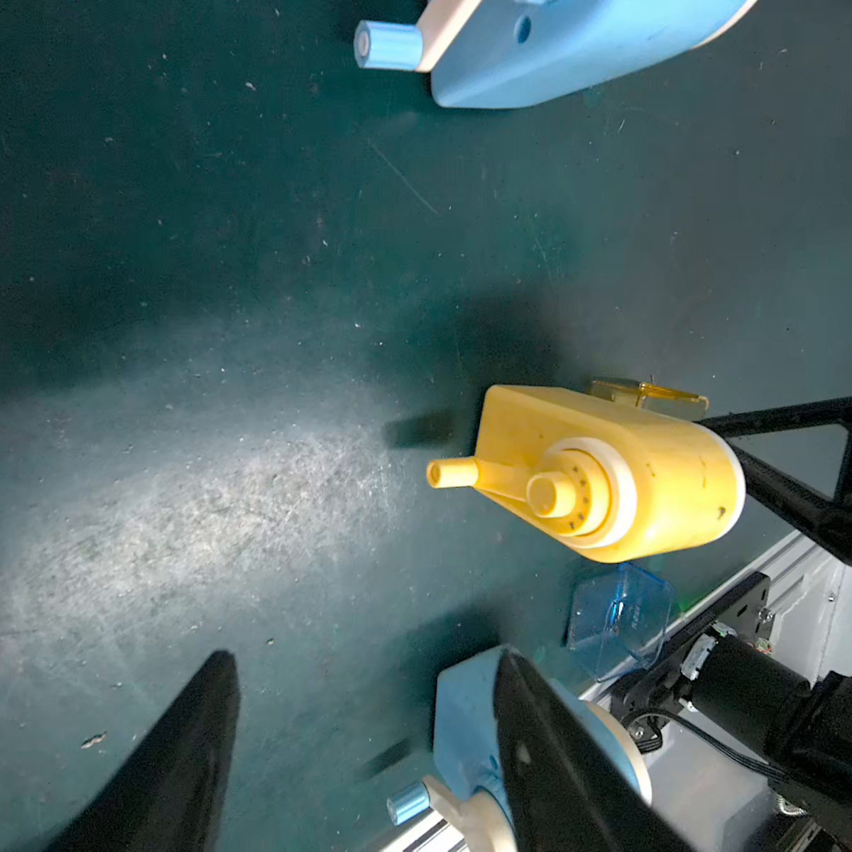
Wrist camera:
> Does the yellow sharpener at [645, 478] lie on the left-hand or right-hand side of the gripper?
Right.
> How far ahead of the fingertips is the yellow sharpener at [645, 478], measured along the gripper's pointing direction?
65 mm.
